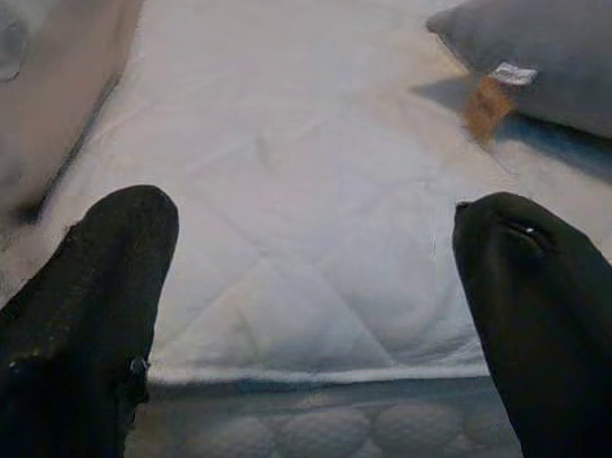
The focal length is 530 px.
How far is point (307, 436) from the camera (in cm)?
35.1
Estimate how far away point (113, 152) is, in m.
0.430
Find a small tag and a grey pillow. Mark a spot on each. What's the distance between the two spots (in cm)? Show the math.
Small tag: at (510, 74), depth ≈ 39.9 cm
Grey pillow: at (590, 18), depth ≈ 36.2 cm
Offset across the image ≈ 5.1 cm
Depth offset = 39.9 − 36.2 = 3.7 cm
Distance = √(offset across the image² + depth offset²) = √(5.1² + 3.7²) = 6.3 cm
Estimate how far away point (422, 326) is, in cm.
32.7
